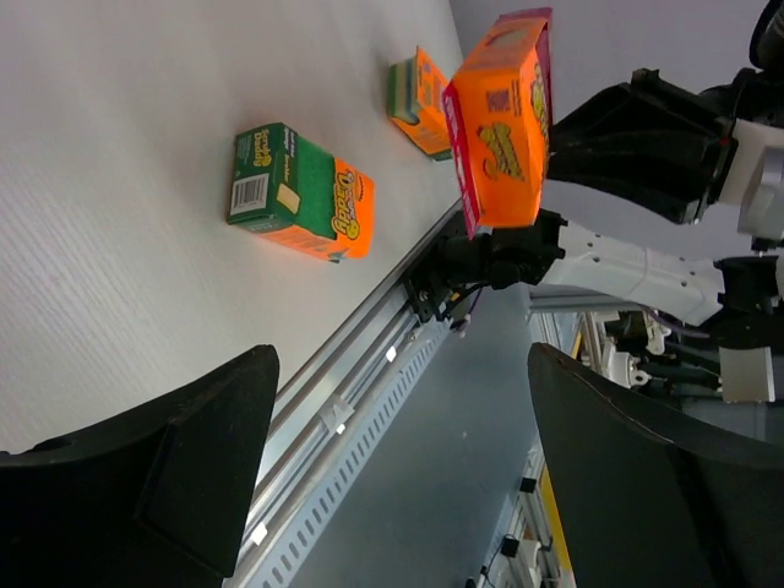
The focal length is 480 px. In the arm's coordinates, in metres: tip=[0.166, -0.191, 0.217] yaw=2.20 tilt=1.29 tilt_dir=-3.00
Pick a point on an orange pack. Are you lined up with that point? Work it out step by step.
Orange pack: pixel (496, 97)
Where the gripper would land if lowered straight down: (84, 358)
Error right in the image ≈ 0.113 m
Error up in the image ≈ 0.144 m
Image right, in the arm's axes = (cos(yaw), sin(yaw)) = (cos(2.20), sin(2.20)) = (-0.589, 0.808)
Image up, in the arm's axes = (-sin(yaw), cos(yaw)) = (-0.808, -0.589)
Move = error right × image right + error up × image up = 0.113 × (-0.589, 0.808) + 0.144 × (-0.808, -0.589) = (-0.183, 0.006) m
New position = tip + move = (0.166, -0.191) + (-0.183, 0.006) = (-0.017, -0.185) m
Distance to move = √((-0.183)² + 0.006²) = 0.183 m
Lined up (within 0.02 m)? 0.183 ≥ 0.02, so no
